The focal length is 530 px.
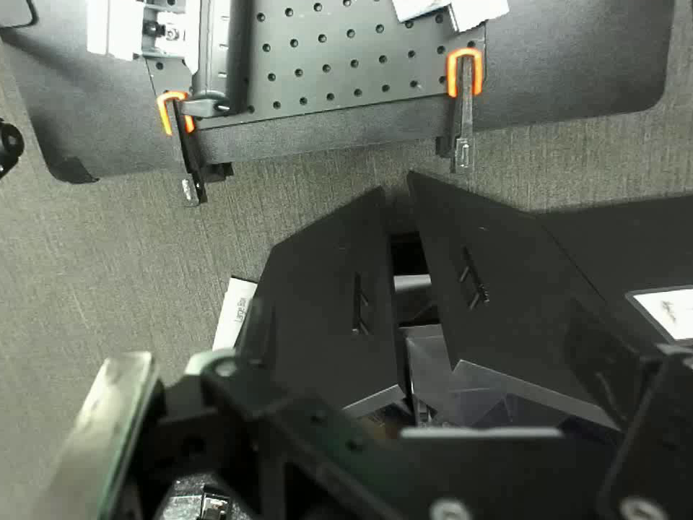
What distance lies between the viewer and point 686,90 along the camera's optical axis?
1075mm

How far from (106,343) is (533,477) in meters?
1.62

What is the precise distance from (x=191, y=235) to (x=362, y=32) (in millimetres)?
1006

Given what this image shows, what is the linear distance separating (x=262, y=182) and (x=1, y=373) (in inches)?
41.02

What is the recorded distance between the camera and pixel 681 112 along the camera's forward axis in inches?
43.11

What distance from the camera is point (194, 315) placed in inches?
57.28

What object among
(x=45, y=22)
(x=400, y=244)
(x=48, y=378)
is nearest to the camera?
(x=45, y=22)

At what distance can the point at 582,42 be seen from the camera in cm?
44.1

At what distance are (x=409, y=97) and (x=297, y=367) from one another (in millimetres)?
425

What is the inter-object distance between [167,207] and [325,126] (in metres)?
0.94

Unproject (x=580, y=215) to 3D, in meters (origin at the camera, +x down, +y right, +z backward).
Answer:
(-0.094, 0.495, -1.143)

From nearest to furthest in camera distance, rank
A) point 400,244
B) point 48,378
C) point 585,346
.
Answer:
1. point 585,346
2. point 400,244
3. point 48,378

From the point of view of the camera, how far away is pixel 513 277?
0.83m

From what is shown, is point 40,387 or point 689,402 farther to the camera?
point 40,387

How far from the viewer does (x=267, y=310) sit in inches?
5.72

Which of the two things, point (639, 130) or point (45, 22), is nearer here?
point (45, 22)

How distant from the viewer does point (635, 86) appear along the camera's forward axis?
1.488 ft

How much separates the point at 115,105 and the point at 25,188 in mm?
1011

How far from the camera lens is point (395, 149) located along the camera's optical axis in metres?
1.24

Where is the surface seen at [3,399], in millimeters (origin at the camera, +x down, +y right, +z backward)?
(439, -1078, -1631)

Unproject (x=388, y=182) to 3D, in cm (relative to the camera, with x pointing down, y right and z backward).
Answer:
(-18.6, 10.0, -126.9)

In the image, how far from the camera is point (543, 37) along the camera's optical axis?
1.446 feet

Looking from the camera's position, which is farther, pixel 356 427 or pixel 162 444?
pixel 162 444
